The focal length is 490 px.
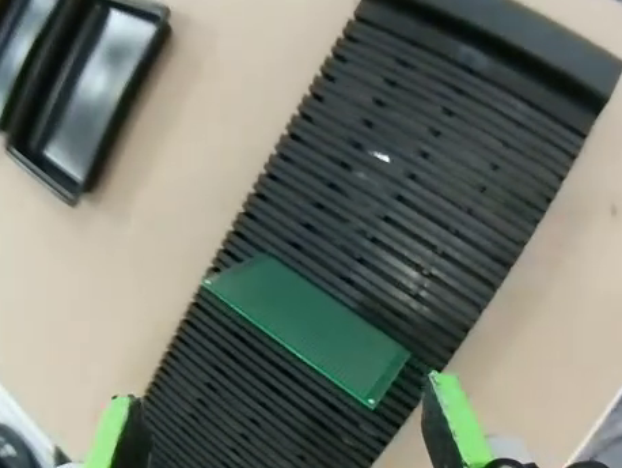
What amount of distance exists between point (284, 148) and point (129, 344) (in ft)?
0.72

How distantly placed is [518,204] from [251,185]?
19.3 centimetres

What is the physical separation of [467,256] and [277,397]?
0.17 meters

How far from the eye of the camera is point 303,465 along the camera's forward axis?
13.01 inches

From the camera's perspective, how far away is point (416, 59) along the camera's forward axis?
0.31 metres

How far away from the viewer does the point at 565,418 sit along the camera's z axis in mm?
293

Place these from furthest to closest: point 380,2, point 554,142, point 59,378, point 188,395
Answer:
point 59,378 → point 188,395 → point 380,2 → point 554,142

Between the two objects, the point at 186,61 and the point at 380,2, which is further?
the point at 186,61

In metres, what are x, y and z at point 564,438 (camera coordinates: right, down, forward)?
(0.179, 0.141, 0.293)

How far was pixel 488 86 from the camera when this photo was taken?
0.29m

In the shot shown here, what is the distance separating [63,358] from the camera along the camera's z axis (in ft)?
1.43

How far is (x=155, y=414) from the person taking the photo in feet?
1.23

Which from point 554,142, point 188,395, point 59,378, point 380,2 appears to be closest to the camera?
point 554,142

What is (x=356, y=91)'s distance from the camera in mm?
326

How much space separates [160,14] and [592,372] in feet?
1.40

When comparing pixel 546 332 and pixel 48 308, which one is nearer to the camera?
pixel 546 332

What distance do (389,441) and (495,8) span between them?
291 millimetres

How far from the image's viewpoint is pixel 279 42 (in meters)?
0.36

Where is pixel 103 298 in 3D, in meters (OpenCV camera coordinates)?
(-0.188, 0.057, 0.417)

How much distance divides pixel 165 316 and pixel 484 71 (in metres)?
0.31

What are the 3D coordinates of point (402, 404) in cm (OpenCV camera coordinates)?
(6.1, 11.3, 31.0)

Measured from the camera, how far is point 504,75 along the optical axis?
0.29 metres

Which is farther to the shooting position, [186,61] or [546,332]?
[186,61]
